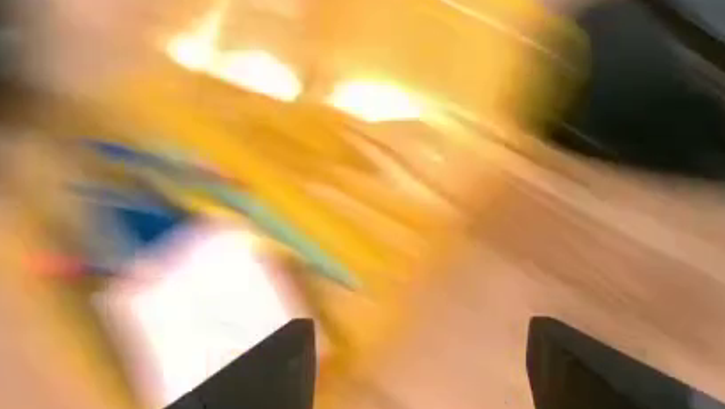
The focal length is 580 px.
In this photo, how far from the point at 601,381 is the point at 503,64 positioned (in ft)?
0.80

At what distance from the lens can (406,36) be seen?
0.32 meters

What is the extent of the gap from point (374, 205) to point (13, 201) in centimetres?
26.4

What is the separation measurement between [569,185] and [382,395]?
13.0 cm

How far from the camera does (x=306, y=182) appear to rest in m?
0.31

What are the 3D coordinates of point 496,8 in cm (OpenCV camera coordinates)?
(7.1, -10.4, 30.7)

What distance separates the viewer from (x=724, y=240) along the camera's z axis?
0.761 ft

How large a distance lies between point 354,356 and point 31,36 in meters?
0.36

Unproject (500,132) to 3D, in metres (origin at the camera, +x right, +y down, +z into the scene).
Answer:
(0.068, -0.035, 0.282)

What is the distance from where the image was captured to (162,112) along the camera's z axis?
368 millimetres

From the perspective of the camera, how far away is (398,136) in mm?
303

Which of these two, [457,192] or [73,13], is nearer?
[457,192]

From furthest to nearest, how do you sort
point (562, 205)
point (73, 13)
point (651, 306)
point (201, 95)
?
point (73, 13), point (201, 95), point (562, 205), point (651, 306)

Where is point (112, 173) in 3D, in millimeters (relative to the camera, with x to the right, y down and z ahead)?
(-158, -19, 365)

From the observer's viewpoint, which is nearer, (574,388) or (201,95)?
(574,388)

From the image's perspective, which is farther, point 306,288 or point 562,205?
point 306,288

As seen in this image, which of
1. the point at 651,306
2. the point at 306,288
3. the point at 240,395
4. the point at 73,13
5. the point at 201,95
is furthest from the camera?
the point at 73,13

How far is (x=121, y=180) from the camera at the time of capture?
0.36 m

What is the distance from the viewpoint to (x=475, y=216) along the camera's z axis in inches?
10.75

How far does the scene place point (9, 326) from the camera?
0.36 m

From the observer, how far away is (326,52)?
33.8 centimetres

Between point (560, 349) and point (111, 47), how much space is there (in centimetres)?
40.3

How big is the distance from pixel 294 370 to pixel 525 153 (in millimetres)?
217
